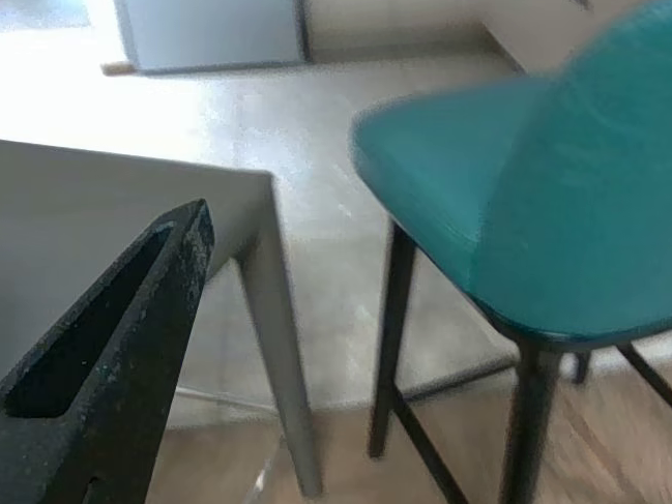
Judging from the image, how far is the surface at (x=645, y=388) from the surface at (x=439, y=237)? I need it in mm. 772 mm.
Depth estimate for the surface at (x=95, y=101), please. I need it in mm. 2332 mm.
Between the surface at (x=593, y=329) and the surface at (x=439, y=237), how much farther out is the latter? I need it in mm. 85 mm.
